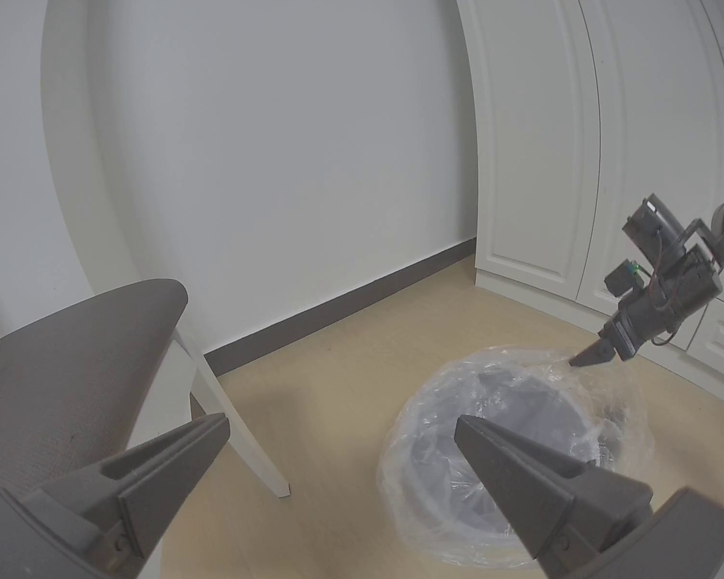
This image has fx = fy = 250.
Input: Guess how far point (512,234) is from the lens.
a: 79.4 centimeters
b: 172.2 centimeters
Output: a
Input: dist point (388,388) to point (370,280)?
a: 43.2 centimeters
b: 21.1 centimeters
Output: a
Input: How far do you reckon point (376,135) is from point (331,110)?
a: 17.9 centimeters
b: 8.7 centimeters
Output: a
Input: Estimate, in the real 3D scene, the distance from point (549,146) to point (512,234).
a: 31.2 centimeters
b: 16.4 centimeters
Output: a
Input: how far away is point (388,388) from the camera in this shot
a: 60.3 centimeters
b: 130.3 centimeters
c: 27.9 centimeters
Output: a
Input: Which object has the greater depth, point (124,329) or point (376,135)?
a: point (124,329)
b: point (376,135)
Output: b
